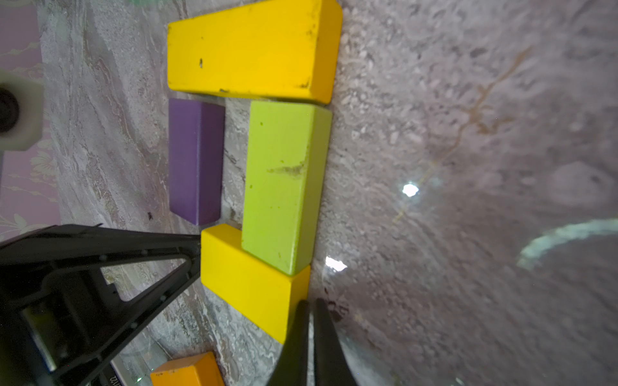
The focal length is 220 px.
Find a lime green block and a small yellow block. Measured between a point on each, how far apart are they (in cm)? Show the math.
Lime green block: pixel (288, 127), depth ≈ 7.7 cm
Small yellow block: pixel (265, 294), depth ≈ 9.3 cm
Offset across the image ≈ 6.3 cm
Depth offset = 9.3 - 7.7 = 1.6 cm
Straight-line distance = √(offset across the image² + depth offset²) = √(6.3² + 1.6²) = 6.5 cm
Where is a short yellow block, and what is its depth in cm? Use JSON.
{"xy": [260, 50], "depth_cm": 7.9}
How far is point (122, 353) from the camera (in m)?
0.27
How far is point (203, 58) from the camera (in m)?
0.10
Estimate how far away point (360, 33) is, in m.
0.07
